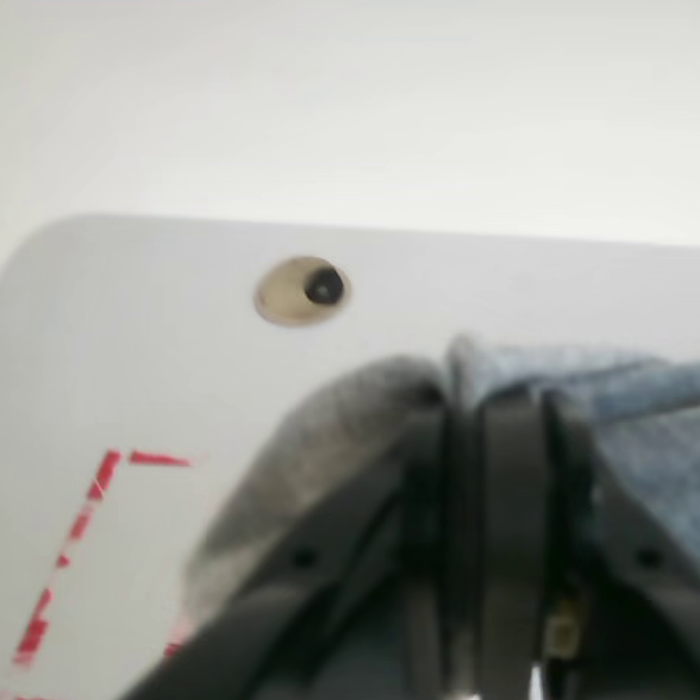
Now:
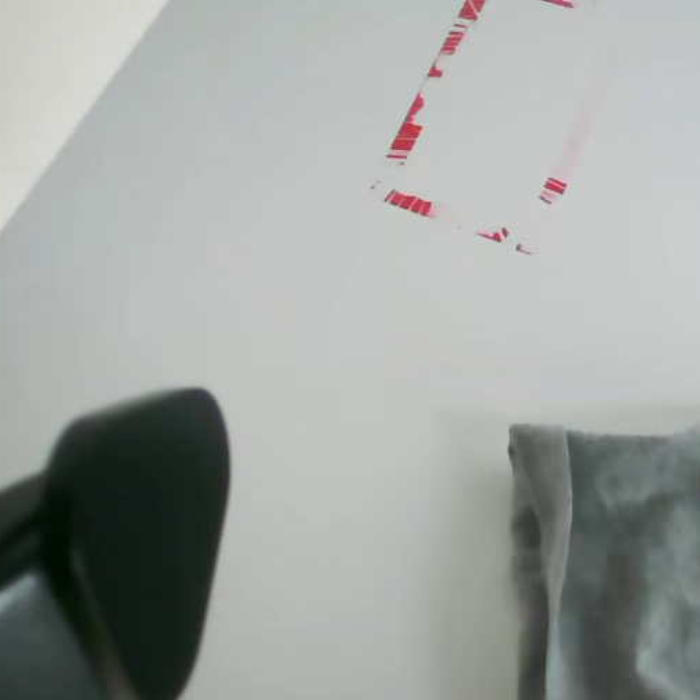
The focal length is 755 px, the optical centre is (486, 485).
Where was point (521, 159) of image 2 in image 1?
[137, 628]
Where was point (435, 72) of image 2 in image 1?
[62, 562]
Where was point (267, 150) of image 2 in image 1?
out of view
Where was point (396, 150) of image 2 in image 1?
[21, 653]
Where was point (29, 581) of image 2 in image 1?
on the gripper
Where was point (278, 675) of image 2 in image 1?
out of view
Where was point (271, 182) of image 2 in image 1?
out of view
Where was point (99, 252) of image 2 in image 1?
out of view
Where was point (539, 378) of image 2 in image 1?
out of view
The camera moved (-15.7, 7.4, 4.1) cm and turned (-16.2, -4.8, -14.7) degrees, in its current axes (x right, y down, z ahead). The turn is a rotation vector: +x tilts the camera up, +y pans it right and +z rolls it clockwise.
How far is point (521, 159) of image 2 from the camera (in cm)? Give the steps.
In image 1: (137, 628)
Lens distortion: small
Without the rotation = (137, 628) rotated by (16.2, 4.8, 14.7) degrees = (213, 331)
Disparity in x = 213 - 521 = -308 px
Pixels from centre = 213 - 486 = -273 px
Depth = (focal length * move right - pixels from centre * move ahead) / disparity = (755 * (-15.7) - (-273) * 4.1) / (-308) = (-11853.5 - (-1119.3)) / (-308) = -10734.2 / (-308) = 34.9 cm
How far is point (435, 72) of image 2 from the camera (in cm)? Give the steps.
In image 1: (62, 562)
Lens distortion: small
Without the rotation = (62, 562) rotated by (16.2, 4.8, 14.7) degrees = (152, 248)
Disparity in x = 152 - 435 = -283 px
Pixels from centre = 152 - 486 = -334 px
Depth = (focal length * move right - pixels from centre * move ahead) / disparity = (755 * (-15.7) - (-334) * 4.1) / (-283) = (-11853.5 - (-1369.4)) / (-283) = -10484.1 / (-283) = 37.0 cm
